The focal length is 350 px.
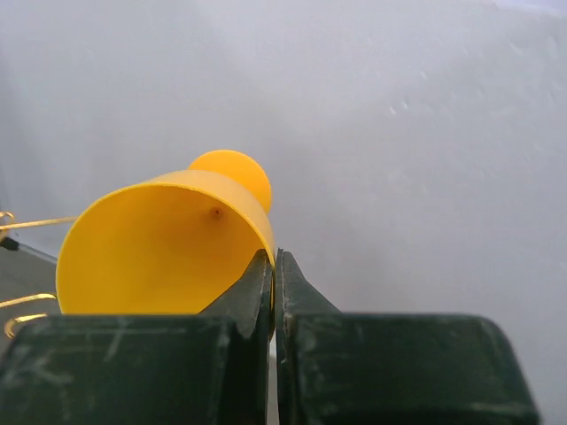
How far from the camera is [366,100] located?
416 mm

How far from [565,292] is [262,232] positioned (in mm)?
490

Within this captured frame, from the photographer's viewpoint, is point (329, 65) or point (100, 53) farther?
point (100, 53)

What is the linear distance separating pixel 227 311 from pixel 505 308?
51.9cm

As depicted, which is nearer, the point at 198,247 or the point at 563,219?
the point at 198,247

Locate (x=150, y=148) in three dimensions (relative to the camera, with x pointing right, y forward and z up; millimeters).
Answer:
(-205, 552, 109)

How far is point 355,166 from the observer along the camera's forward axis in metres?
0.456

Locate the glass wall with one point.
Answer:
(159, 248)

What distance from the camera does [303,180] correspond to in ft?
1.608

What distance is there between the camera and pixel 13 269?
2.302 ft

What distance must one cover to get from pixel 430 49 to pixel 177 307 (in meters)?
0.370

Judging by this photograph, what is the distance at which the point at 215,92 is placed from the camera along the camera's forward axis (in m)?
0.475

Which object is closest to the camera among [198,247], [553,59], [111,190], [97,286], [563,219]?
[97,286]

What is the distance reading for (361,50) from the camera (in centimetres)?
39.5

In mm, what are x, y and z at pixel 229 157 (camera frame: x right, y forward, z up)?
(-39, 278, 47)

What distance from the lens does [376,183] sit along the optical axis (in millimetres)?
457

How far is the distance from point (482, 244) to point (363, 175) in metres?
0.177

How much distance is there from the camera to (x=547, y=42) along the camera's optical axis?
33.8 centimetres
